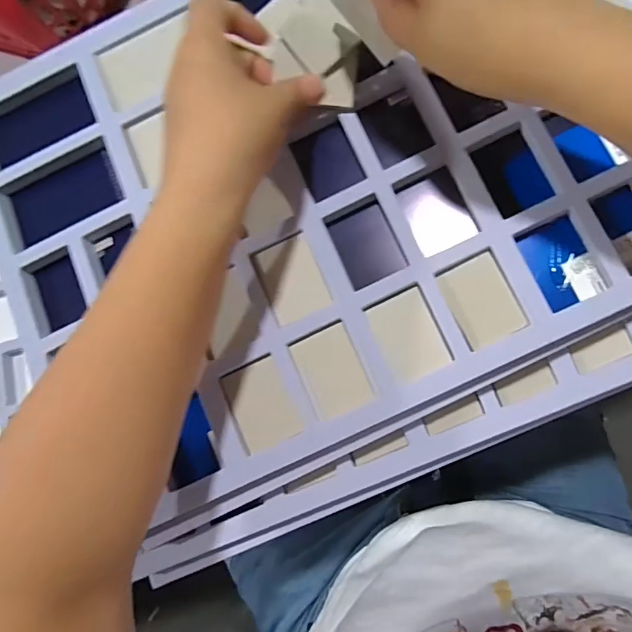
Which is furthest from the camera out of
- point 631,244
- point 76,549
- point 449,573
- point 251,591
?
point 251,591

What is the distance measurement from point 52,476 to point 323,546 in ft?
1.104

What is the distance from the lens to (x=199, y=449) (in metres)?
0.325

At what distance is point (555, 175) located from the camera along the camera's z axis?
279mm

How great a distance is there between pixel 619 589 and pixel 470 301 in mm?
193

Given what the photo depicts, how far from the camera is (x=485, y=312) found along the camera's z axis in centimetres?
28.3

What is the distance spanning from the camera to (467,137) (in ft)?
0.976

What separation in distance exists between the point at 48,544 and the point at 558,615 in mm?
235

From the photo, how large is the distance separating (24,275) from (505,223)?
334mm

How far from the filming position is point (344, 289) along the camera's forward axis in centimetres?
30.7

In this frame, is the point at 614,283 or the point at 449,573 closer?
the point at 614,283

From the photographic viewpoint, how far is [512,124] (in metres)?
0.292

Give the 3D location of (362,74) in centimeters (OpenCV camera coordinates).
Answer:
(3.5, -16.0, 32.0)

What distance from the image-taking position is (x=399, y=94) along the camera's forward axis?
327 millimetres

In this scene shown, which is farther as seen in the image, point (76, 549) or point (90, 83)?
point (90, 83)

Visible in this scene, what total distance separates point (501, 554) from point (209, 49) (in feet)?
1.146

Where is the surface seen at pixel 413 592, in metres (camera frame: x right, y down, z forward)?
(0.064, 0.175, 0.296)

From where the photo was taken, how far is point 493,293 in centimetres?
28.3

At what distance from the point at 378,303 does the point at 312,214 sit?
7.3 centimetres

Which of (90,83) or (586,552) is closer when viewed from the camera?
(586,552)

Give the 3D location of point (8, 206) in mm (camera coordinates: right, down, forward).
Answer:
(-219, -81, 403)

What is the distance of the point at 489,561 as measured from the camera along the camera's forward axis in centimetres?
30.2

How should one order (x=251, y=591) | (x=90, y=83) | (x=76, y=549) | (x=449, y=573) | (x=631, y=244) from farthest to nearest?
(x=251, y=591) → (x=90, y=83) → (x=449, y=573) → (x=631, y=244) → (x=76, y=549)
